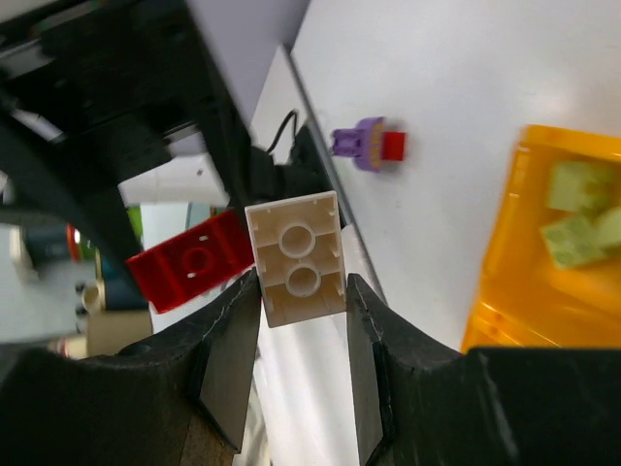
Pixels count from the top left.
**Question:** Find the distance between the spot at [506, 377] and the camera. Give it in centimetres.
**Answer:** Approx. 3.2 cm.

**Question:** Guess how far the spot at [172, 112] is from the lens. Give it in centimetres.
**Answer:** Approx. 21.3 cm.

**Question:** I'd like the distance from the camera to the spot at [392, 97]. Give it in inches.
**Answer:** Approx. 17.3 in.

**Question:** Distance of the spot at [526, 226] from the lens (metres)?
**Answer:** Approx. 0.272 m.

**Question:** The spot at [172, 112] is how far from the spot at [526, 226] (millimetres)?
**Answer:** Approx. 248 mm.

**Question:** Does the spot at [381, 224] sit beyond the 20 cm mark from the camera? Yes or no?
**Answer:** Yes.

